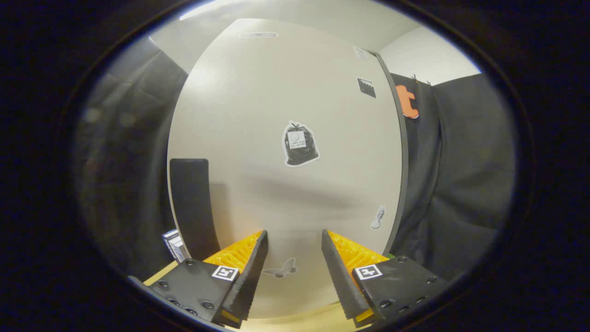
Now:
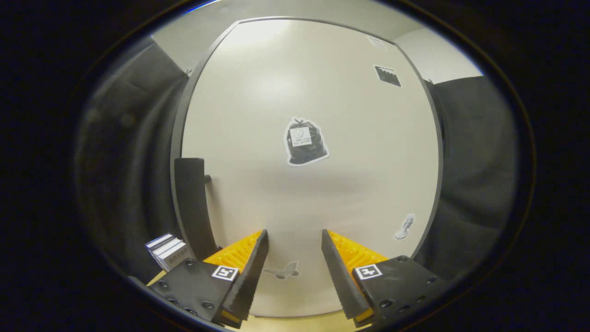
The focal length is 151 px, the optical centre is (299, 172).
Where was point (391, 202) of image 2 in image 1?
[373, 202]
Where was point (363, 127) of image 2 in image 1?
[343, 131]
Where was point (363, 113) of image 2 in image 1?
[344, 117]
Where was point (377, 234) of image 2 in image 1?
[360, 233]
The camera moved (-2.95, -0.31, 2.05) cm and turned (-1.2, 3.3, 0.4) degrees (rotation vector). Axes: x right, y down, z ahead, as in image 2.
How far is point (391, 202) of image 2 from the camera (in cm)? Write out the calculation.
Same point in image 1: (373, 202)
Lens distortion: too large to triangulate
Depth ≈ 15.8 cm
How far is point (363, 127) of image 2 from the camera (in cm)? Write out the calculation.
Same point in image 1: (343, 131)
Lens distortion: too large to triangulate
Depth ≈ 15.1 cm
